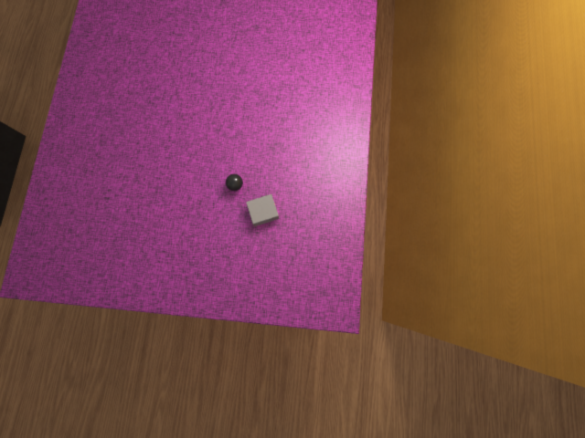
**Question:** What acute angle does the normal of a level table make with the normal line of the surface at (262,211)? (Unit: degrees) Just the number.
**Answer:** 0

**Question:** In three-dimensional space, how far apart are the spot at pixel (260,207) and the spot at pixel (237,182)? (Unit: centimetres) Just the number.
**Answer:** 8

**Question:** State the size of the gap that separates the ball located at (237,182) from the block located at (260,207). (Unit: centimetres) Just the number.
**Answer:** 4

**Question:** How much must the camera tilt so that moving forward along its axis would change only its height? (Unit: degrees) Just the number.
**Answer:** 12

